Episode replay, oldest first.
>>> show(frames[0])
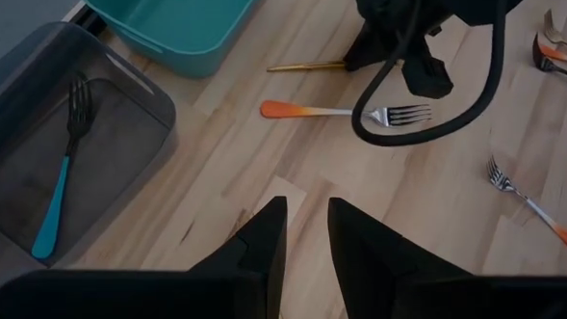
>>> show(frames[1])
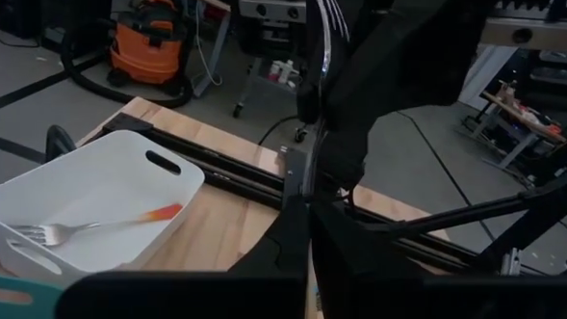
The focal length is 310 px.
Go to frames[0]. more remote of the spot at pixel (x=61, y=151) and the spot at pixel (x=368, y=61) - the spot at pixel (x=368, y=61)
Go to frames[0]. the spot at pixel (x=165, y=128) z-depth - 34 cm
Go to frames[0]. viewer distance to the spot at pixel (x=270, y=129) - 36 cm
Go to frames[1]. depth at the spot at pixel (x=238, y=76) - 322 cm
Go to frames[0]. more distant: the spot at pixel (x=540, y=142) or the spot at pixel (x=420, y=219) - the spot at pixel (x=540, y=142)
